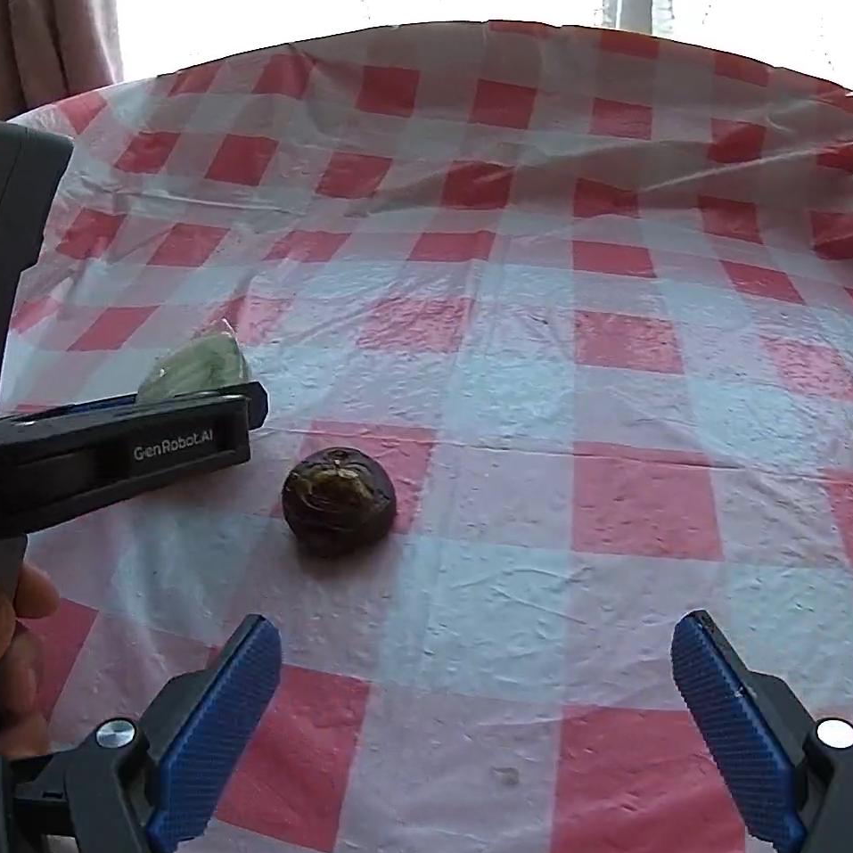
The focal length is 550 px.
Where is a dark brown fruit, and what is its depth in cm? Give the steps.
Pixel: (339, 503)
Edges: (289, 526), (389, 476)
Size in pixels = sqrt((389 - 289)^2 + (526 - 476)^2) = 112 px
True size: about 3.8 cm
Depth = focal length * true size / size in pixels = 550 * 3.8 / 112 = 18.7 cm
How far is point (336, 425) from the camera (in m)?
0.233
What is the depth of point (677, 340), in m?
0.280
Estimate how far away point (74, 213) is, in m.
0.359
